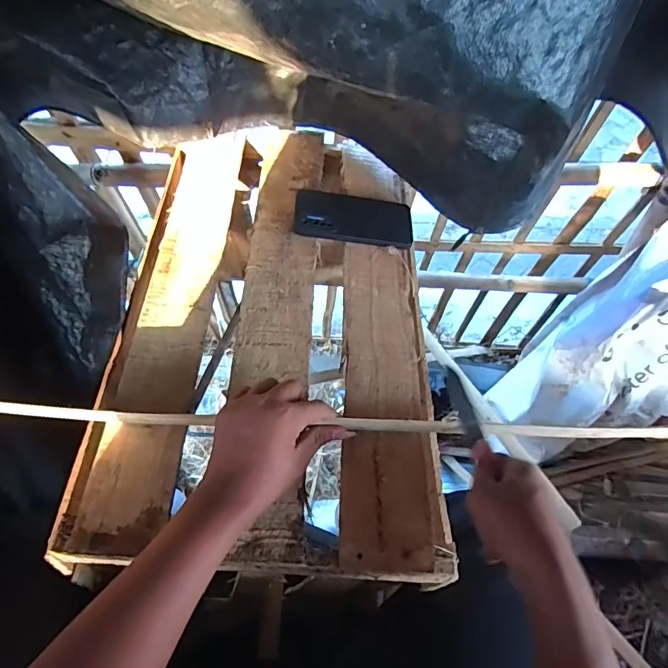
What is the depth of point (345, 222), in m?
0.647
